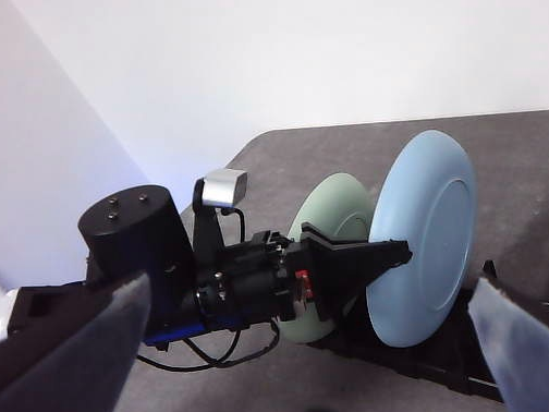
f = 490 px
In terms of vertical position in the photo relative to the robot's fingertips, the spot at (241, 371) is further down.
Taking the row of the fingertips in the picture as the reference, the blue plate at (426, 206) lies above it.
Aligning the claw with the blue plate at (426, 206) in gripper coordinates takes 9.2 cm to the right and 8.4 cm down.
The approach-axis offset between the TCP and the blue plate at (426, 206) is 24.7 cm.
